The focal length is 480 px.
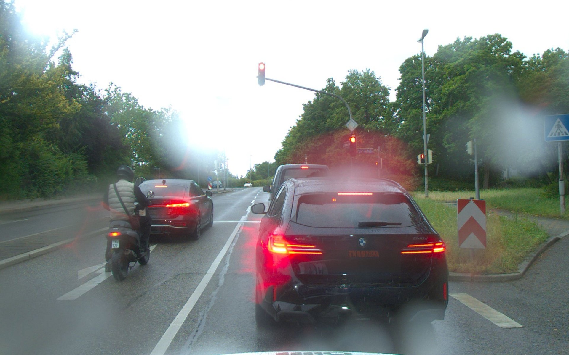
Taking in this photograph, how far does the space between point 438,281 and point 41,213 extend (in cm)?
2125

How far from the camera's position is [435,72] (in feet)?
161

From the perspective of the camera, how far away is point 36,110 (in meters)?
29.1

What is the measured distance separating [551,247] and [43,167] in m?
29.2

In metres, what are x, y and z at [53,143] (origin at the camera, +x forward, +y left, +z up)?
(36.10, 17.77, 2.22)

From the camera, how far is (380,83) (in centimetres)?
6003

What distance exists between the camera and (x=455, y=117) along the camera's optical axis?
51.1 m

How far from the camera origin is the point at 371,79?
59.8 m

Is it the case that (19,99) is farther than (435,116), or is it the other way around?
(435,116)

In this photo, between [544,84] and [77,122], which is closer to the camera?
[544,84]

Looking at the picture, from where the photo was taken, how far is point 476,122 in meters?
19.8

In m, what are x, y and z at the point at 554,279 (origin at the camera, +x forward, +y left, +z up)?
(7.01, -3.89, -1.46)

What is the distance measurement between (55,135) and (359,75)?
37.9m

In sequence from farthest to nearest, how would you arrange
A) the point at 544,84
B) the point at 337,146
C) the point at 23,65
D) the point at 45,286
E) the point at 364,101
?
1. the point at 364,101
2. the point at 337,146
3. the point at 23,65
4. the point at 544,84
5. the point at 45,286

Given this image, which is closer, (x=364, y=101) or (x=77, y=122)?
(x=77, y=122)

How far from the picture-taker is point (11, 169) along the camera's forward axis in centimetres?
2692

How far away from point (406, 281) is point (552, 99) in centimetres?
1616

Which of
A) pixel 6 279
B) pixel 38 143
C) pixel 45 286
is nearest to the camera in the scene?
pixel 45 286

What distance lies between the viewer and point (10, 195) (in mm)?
26669

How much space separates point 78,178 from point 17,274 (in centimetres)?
3055

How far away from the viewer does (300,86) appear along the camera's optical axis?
19830 mm

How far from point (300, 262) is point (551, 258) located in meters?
6.67

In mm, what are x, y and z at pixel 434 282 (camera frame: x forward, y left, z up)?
(4171, -1265, -903)
